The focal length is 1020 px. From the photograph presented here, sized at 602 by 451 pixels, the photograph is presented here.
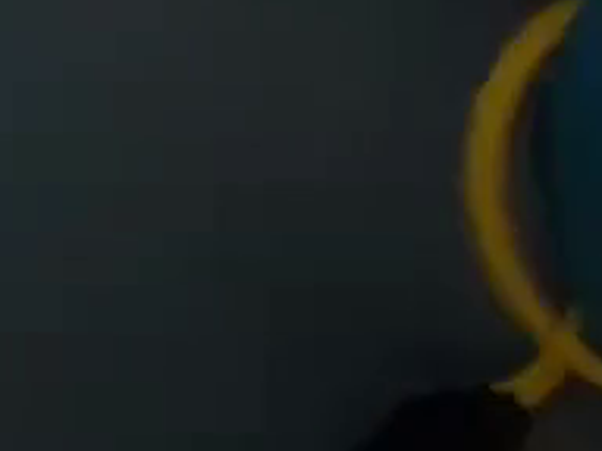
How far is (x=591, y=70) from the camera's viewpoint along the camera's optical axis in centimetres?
8.7

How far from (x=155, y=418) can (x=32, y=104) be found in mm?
32

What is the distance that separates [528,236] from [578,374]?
0.048ft

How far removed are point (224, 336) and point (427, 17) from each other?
3.6cm

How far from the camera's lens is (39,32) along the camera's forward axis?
0.09 metres

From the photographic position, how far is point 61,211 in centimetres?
9.8

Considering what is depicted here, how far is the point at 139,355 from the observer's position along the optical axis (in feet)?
0.34

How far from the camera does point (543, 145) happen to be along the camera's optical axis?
9.2cm

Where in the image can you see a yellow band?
(569, 349)

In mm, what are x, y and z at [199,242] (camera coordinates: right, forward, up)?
(-9, 99, -2)

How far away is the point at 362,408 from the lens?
0.10 meters

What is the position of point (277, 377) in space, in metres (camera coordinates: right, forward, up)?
(-0.002, 0.103, -0.015)

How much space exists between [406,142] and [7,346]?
0.136 ft

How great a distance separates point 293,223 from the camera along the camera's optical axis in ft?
0.32

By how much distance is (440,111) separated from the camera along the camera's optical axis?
0.310 ft
